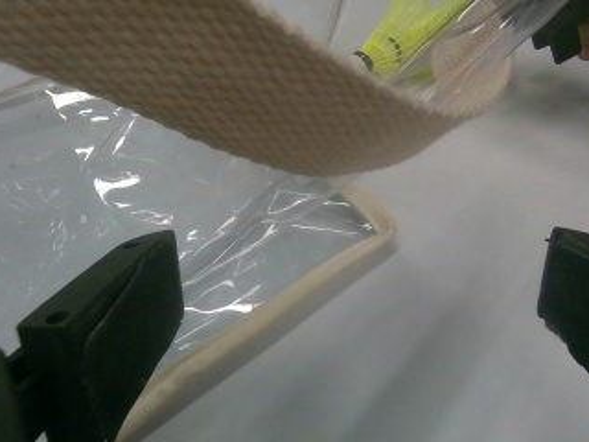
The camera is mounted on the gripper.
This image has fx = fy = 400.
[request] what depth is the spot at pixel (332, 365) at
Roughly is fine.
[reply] 15 cm.
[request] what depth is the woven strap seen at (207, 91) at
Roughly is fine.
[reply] 6 cm.
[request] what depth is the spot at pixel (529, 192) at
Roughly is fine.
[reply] 22 cm.
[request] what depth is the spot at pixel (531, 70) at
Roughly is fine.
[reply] 33 cm.
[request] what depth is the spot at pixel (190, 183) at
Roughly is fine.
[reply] 22 cm.
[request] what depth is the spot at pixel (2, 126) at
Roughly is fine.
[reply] 25 cm.
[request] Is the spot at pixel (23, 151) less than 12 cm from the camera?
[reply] No.
